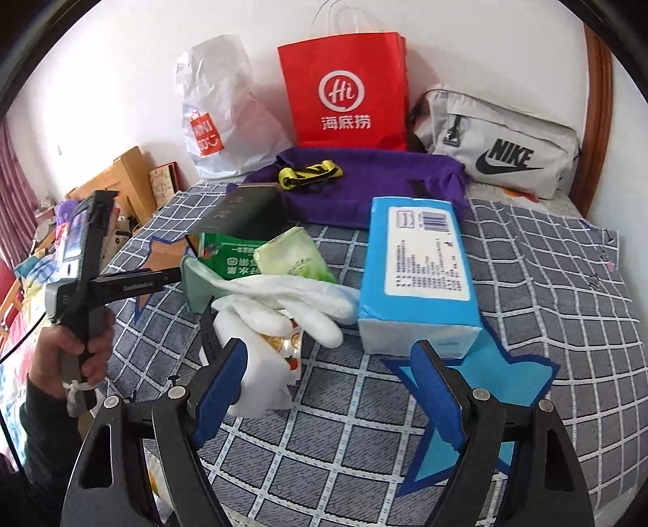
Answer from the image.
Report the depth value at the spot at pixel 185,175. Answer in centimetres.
76.4
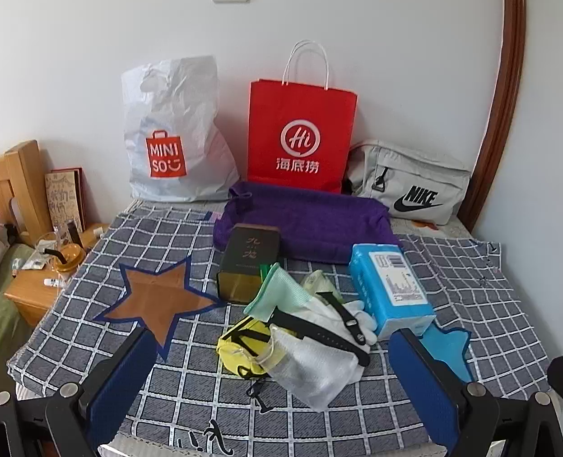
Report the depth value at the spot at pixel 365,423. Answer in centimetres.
25.4
